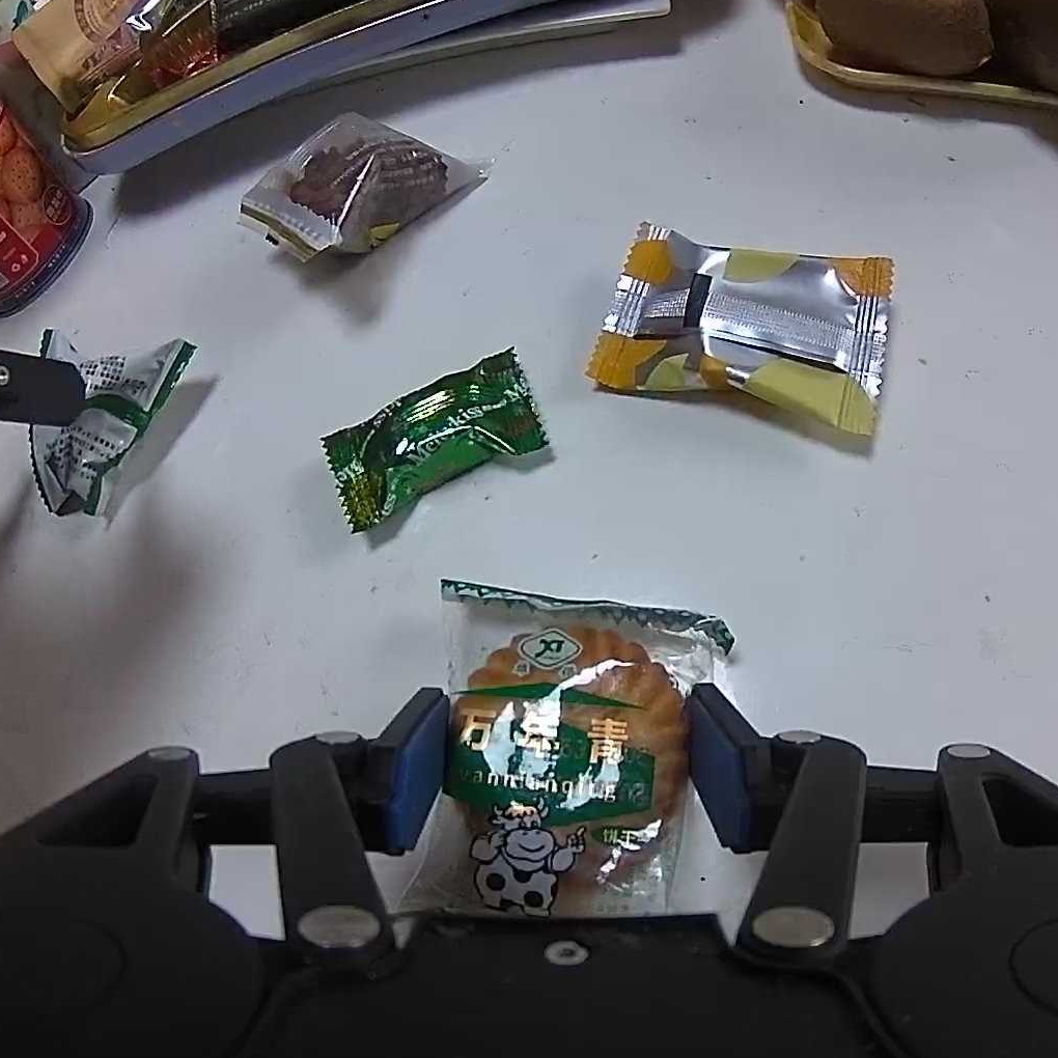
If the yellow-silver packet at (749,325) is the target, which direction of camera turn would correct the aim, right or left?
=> Right
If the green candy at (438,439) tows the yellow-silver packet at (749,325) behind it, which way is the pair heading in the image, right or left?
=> Left
